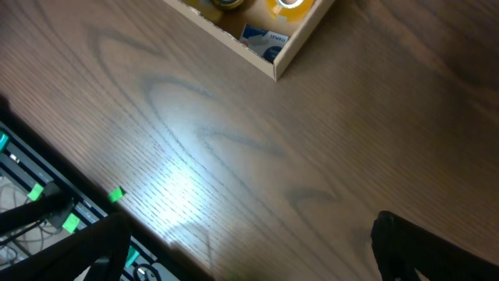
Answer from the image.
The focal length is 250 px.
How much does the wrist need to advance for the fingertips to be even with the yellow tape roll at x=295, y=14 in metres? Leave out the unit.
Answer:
0.238
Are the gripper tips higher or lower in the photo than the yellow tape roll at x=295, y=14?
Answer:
Lower.
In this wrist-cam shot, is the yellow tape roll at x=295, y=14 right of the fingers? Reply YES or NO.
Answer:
YES.
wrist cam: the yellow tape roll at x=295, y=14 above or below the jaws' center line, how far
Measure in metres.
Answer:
up 0.081
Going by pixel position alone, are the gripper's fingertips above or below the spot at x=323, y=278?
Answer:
Above.
